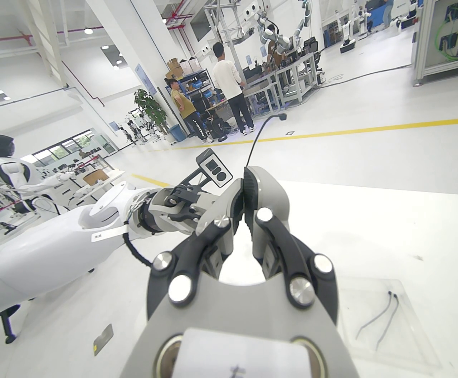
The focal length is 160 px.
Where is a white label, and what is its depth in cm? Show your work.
Position in the image: (207, 353)
Edges: (178, 353), (307, 353)
Size in the image = 307 - 178 = 129 px
True size ≈ 3.5 cm
Depth = focal length * true size / size in the image = 160 * 3.5 / 129 = 4.3 cm
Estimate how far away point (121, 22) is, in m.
3.80
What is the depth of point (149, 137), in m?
6.26
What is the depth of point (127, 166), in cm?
497.1
